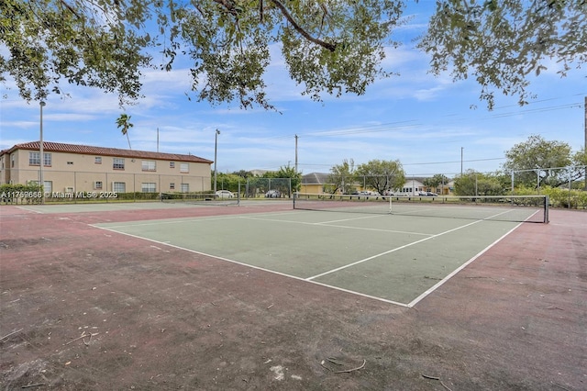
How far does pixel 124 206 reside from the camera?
24.7m

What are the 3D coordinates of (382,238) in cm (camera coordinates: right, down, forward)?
(264, 127, 978)

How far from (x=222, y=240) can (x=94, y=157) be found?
36.3 metres

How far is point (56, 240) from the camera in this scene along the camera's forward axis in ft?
29.6

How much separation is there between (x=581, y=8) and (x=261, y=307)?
478cm

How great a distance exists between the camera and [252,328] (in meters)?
3.51

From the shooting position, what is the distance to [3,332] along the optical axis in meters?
3.39

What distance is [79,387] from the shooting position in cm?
247

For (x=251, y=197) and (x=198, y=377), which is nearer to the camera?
(x=198, y=377)

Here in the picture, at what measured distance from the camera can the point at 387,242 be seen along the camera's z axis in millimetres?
8961

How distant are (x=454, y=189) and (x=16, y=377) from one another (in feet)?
132

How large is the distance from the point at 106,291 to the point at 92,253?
3244 mm

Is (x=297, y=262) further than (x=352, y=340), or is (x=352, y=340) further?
(x=297, y=262)

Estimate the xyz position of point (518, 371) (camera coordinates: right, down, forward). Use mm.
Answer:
(1854, 1446, 2695)

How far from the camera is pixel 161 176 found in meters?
42.8

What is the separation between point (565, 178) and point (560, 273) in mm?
37199

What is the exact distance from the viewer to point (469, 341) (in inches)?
126

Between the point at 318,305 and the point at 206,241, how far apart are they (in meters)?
5.55

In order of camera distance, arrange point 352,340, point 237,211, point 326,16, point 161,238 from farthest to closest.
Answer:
point 237,211
point 161,238
point 326,16
point 352,340

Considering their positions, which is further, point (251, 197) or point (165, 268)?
point (251, 197)

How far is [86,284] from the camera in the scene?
5012 mm

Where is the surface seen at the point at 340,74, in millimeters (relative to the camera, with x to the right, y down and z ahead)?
(966, -2467, 6695)

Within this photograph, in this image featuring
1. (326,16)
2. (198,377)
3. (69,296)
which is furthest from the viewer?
(326,16)
